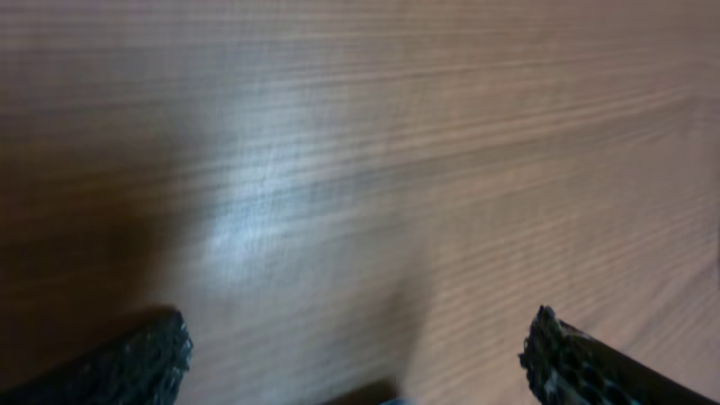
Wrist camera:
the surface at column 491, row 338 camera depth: 5.7 inches
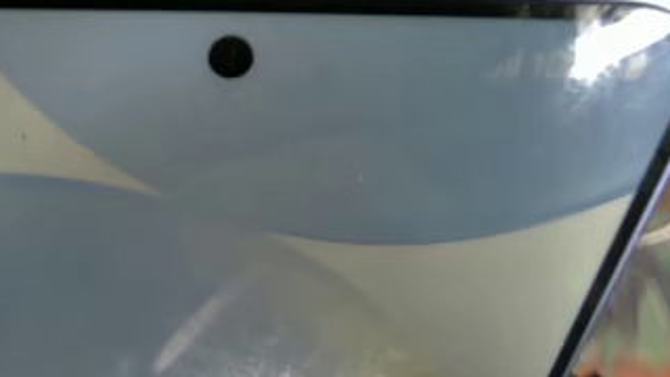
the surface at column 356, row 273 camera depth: 2.7 inches
